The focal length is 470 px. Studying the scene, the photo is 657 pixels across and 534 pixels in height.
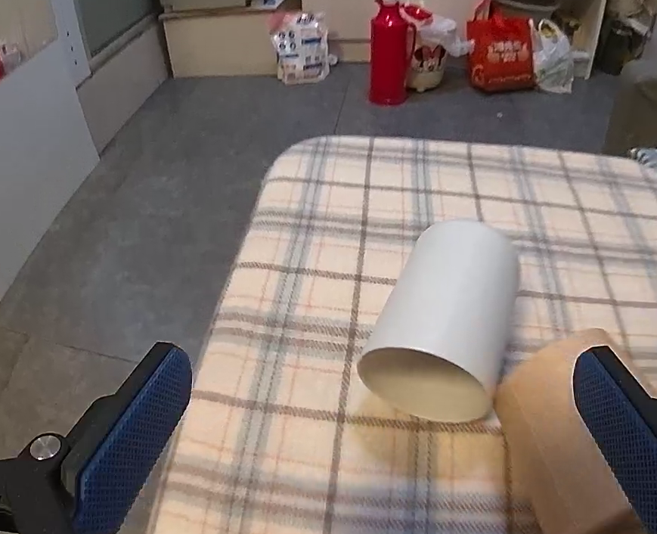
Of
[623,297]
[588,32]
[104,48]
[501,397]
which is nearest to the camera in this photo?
[501,397]

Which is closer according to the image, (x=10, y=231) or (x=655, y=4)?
(x=10, y=231)

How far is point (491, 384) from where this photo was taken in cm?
20.4

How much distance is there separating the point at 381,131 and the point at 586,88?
0.923 metres

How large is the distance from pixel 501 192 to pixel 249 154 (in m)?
1.048

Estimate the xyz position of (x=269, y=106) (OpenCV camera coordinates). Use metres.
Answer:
(-0.209, -0.539, 1.505)

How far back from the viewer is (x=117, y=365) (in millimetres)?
855

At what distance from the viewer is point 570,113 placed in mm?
1405

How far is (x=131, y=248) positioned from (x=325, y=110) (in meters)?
0.767

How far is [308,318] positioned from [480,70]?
1429 millimetres

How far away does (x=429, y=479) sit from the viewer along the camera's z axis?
0.224 m

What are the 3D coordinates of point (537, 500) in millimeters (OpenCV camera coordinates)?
(88, 106, 172)

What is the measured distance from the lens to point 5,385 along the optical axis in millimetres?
813

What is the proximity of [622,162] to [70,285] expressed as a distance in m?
1.117

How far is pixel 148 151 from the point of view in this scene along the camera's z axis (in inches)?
53.73

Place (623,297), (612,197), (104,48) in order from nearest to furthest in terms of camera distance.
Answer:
(623,297), (612,197), (104,48)

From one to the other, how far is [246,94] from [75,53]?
0.643 meters

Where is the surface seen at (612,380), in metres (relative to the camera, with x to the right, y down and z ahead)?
(0.060, 0.026, 0.085)

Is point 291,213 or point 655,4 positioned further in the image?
point 655,4

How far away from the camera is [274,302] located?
1.014 ft

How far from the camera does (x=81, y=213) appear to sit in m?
1.178

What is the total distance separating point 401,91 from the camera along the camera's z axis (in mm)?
1432

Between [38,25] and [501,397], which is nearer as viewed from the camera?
[501,397]
